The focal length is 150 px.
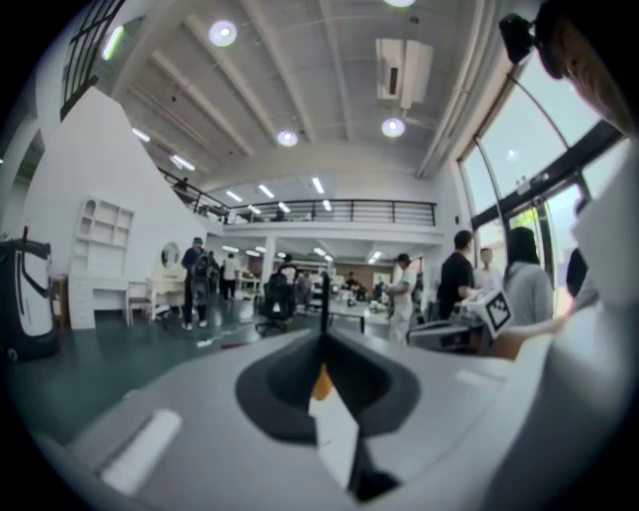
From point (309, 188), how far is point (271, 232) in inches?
150.60

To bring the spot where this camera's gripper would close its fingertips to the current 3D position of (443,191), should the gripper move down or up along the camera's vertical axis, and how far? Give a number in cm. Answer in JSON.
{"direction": "up", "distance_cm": 186.5}

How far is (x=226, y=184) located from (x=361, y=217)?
6.269 meters

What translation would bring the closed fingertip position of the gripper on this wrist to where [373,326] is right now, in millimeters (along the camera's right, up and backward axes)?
(1431, -1825, -3536)

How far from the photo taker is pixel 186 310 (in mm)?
2017

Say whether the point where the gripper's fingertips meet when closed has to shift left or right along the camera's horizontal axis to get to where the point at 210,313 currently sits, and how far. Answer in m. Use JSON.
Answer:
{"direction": "left", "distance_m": 2.565}

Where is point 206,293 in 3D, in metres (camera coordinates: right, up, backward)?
(-1.959, -0.656, -2.206)

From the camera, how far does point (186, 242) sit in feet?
9.196

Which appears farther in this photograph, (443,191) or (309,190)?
(309,190)

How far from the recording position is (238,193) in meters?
7.755

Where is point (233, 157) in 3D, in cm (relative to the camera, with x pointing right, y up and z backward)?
(-398.0, 457.3, -564.4)

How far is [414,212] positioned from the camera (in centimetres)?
400.4

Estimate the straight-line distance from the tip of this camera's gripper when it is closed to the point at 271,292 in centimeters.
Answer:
262.6

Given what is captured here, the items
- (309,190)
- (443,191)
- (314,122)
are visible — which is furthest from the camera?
(309,190)

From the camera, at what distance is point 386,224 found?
3.831 m

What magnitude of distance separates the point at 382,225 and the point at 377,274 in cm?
422.9

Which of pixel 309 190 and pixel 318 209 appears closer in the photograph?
pixel 318 209

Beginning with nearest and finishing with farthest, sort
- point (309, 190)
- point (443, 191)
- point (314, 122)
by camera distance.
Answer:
point (443, 191) → point (314, 122) → point (309, 190)

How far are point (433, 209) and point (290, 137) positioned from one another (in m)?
4.672

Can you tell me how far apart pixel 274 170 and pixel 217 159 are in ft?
10.544

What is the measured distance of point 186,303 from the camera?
6.676 ft

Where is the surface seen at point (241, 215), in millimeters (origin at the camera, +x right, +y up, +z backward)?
(-3209, 1685, -5648)

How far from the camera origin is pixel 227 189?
7.362 m

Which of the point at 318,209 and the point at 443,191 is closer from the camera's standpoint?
the point at 443,191

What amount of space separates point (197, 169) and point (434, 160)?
9799 millimetres

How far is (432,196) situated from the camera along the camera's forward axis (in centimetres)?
393.0

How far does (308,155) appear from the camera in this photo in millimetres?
5023
